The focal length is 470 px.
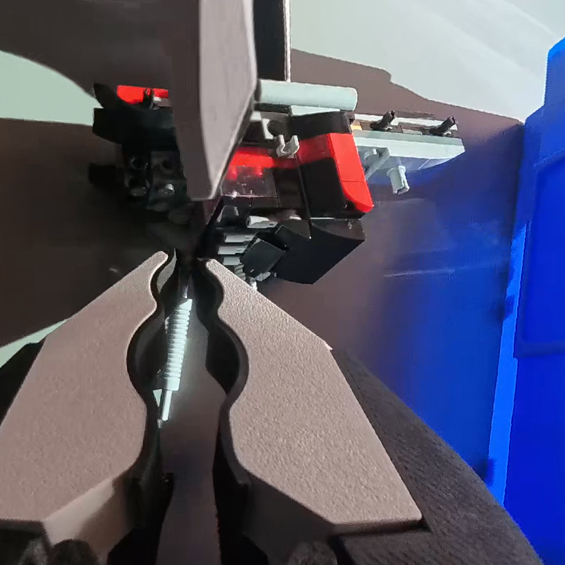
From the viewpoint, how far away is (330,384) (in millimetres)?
91

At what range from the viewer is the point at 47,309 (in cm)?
13.2

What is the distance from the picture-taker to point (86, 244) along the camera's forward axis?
0.469ft

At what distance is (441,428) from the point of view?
0.616 feet

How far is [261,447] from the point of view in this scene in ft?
0.245

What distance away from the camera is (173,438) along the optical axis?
140 mm

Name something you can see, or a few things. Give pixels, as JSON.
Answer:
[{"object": "thin grey ridged pin", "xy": [173, 341]}]

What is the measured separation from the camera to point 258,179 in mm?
132
